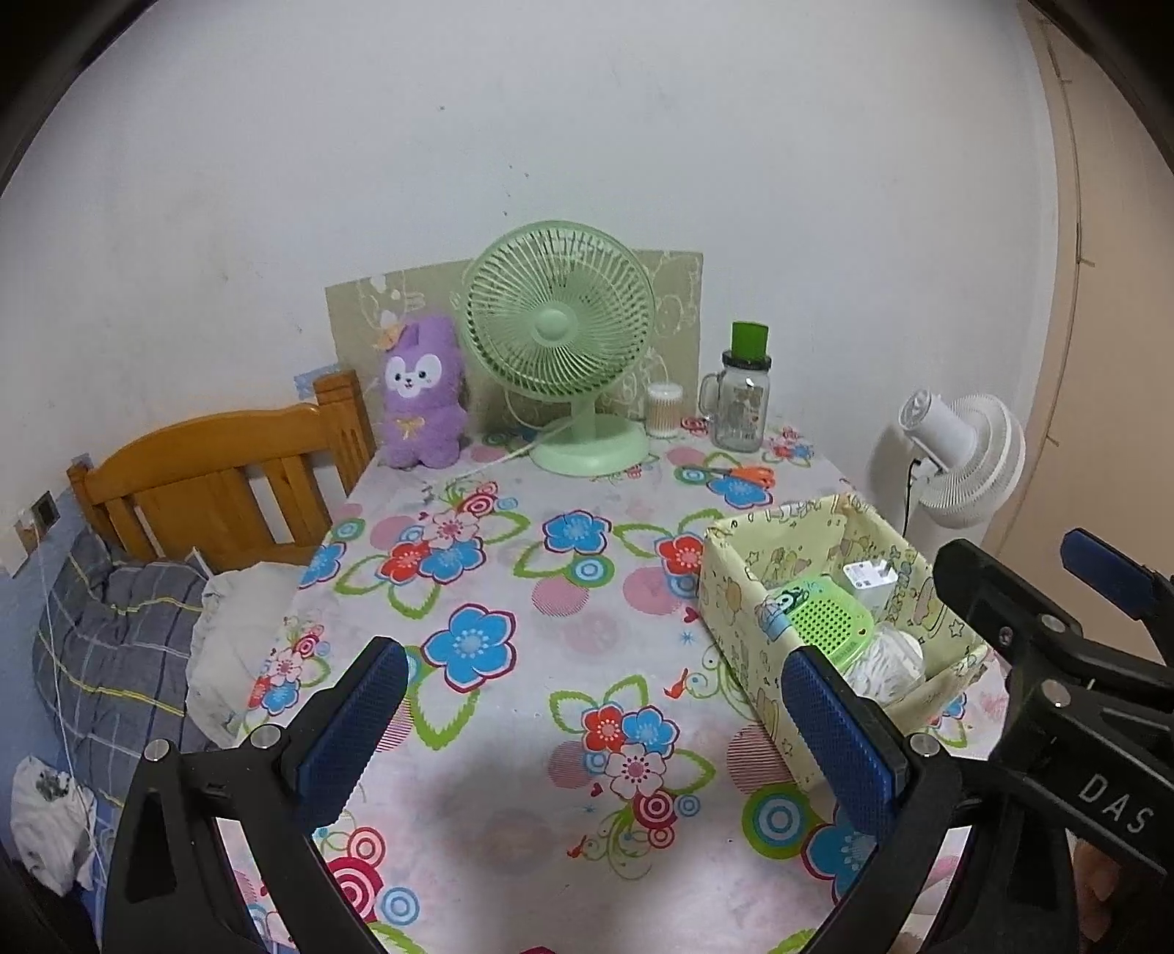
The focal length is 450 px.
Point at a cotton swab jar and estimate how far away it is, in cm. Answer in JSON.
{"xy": [662, 398], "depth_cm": 64.6}
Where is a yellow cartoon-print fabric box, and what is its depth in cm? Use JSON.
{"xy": [760, 551], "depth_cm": 35.4}
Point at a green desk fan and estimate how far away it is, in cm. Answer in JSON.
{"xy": [560, 303], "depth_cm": 42.8}
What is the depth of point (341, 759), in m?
0.070
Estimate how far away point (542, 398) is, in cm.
52.5
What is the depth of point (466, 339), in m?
0.484
